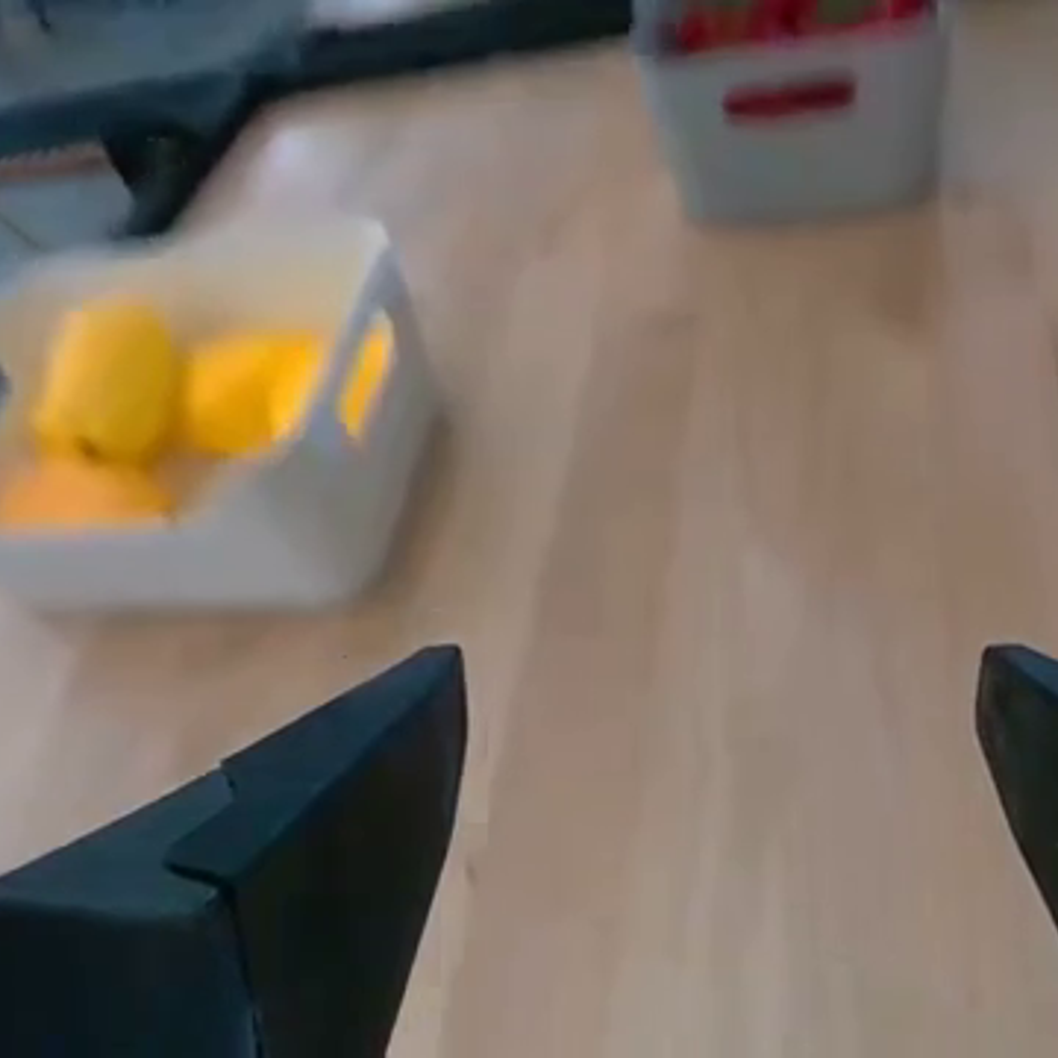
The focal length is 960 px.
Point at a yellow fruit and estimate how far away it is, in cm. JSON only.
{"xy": [110, 386], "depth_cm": 36.8}
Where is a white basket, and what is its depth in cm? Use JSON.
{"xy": [280, 533], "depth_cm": 32.5}
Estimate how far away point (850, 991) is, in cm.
24.0
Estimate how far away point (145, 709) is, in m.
0.350
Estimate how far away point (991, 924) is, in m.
0.242
